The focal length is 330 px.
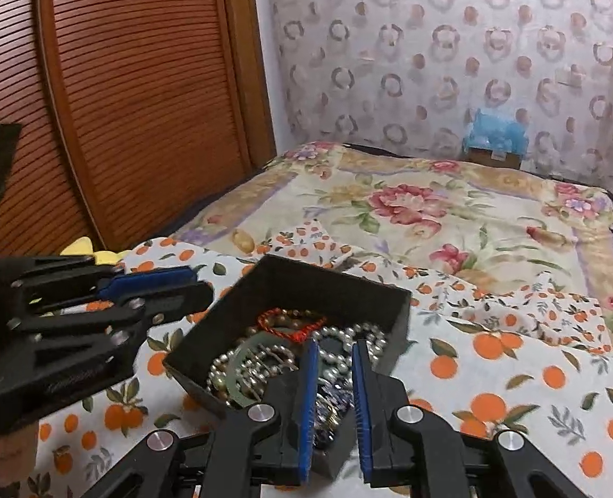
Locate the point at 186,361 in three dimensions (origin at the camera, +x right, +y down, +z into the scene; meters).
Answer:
(-0.087, 0.079, 0.215)

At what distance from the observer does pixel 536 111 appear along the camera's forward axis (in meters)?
1.394

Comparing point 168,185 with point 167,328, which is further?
point 168,185

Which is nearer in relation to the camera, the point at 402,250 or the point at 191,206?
the point at 402,250

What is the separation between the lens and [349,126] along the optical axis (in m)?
2.057

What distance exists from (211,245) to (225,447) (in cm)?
81.6

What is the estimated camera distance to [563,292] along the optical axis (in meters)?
0.584

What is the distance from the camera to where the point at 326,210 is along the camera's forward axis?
104.1cm

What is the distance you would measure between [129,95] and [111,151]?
17.7 cm

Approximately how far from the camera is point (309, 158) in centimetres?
134.1

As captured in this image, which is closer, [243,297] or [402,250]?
[243,297]

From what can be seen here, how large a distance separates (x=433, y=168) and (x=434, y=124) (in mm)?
783

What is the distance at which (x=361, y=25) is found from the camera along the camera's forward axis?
161.8cm

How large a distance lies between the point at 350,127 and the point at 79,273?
6.934 feet

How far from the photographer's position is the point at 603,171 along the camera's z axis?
1.266 m

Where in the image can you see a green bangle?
[236, 363]

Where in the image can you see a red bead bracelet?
[292,323]

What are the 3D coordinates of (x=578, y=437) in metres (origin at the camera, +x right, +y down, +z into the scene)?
(0.188, 0.131, 0.140)

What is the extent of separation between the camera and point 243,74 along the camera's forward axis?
1.212m
